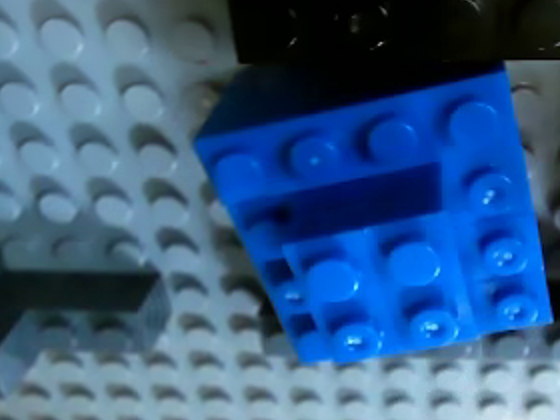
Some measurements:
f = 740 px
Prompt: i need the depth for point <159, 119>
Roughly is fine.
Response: ~10cm

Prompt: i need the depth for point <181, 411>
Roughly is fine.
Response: ~12cm

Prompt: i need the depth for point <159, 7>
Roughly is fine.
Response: ~9cm

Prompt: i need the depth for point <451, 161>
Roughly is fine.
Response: ~7cm

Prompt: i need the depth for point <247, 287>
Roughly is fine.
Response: ~11cm

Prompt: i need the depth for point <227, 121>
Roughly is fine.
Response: ~8cm

